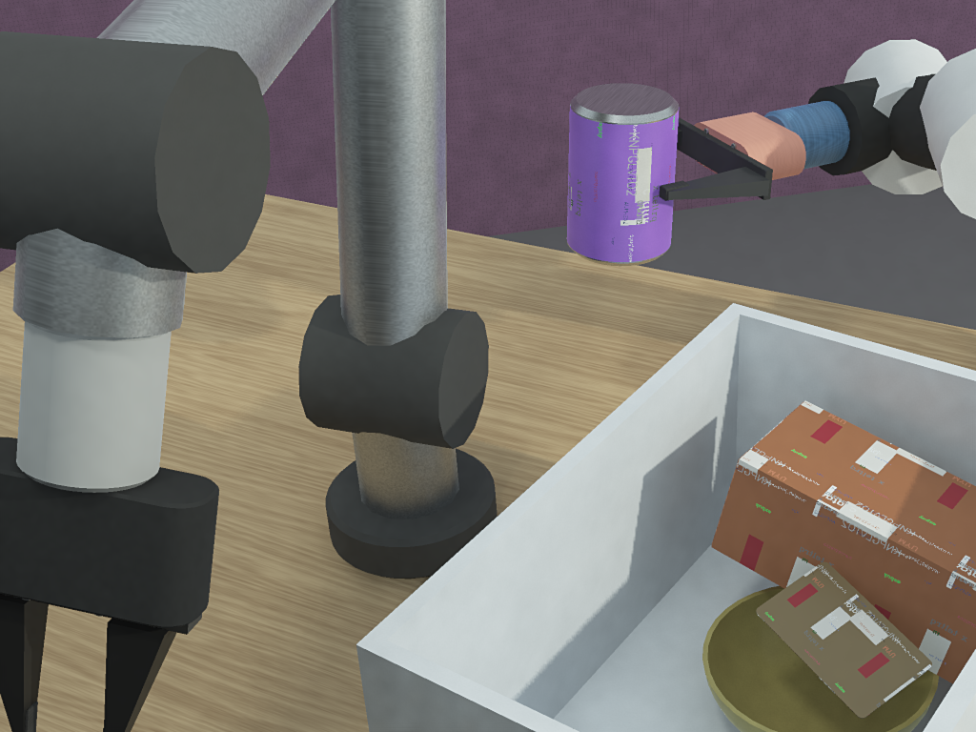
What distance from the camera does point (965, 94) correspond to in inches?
38.93

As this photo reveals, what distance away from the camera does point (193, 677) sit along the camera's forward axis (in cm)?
96.8

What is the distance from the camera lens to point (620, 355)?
125.9cm

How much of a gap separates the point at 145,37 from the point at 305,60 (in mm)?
2554

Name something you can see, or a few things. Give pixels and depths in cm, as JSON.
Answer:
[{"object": "card", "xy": [843, 640], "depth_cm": 84.1}]

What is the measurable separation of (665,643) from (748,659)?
6.0 centimetres

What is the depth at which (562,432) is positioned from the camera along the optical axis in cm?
117.2

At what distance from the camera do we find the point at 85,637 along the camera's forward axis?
39.65 inches

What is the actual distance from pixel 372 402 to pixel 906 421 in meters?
0.336

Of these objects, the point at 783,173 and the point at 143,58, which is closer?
the point at 143,58

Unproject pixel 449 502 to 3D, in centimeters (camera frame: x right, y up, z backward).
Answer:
(-2.7, -9.5, -104.6)

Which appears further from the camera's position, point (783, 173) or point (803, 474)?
point (783, 173)

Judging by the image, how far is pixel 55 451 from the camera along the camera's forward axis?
629 mm

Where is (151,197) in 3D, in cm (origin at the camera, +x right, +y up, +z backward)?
(-12.7, 6.4, -57.2)

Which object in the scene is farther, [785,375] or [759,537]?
[785,375]

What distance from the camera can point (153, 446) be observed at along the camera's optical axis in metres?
0.651

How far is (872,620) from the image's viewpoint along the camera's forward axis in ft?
2.780

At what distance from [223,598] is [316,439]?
189mm
